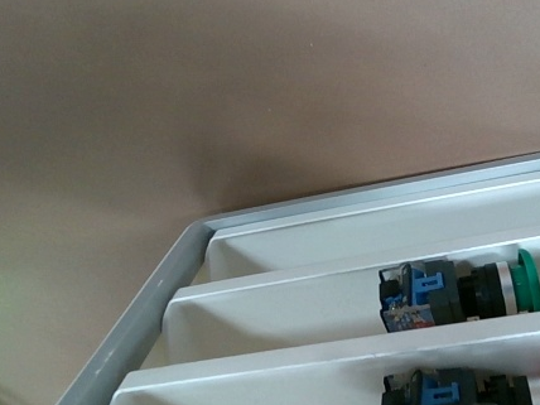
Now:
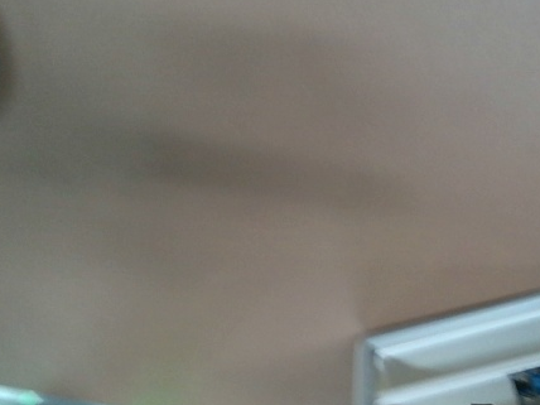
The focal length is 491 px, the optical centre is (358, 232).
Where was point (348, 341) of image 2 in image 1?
[188, 220]
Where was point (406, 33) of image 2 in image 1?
out of view
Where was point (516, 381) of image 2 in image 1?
[387, 281]
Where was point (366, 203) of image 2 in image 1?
out of view
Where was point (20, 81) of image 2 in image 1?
out of view
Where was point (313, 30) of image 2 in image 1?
out of view
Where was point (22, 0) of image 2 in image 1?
out of view
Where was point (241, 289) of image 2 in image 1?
[21, 126]
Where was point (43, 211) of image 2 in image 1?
out of view
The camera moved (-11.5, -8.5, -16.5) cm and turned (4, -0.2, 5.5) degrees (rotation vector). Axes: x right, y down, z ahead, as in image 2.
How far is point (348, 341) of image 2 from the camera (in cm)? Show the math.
Match in image 1: (188, 220)
Lens distortion: small
With the camera's turn undone = (188, 220) rotated by (-4, 0.2, -5.5) degrees = (191, 271)
Shift in x = 191 − 348 = -157 px
Pixels from centre = 191 − 358 = -167 px
Depth = (focal length × move right − pixels from centre × move ahead) / shift = (491 × (-11.5) − (-167) × (-16.5)) / (-157) = (-5646.5 − 2755.5) / (-157) = -8402 / (-157) = 53.5 cm
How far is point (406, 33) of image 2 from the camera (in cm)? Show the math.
Match in image 1: out of view, so can't triangulate
Estimated depth ≈ 37.9 cm
